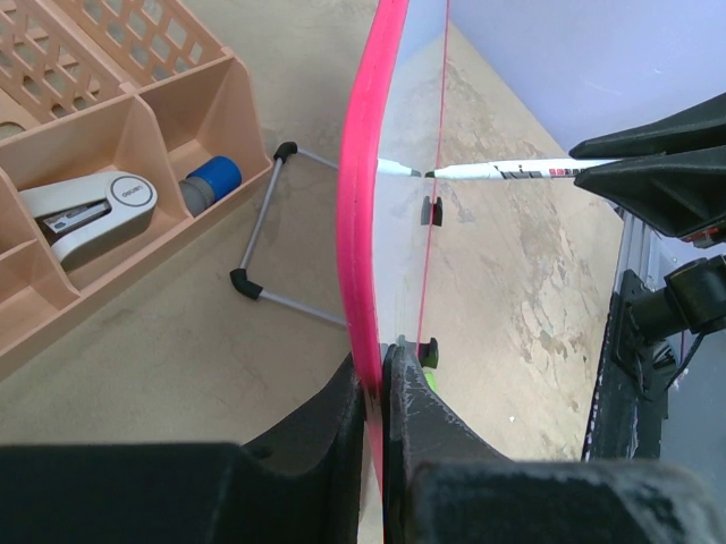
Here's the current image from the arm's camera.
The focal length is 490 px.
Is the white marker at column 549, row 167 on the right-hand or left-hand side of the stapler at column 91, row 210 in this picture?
right
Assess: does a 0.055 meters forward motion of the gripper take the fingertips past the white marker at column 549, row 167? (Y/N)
N
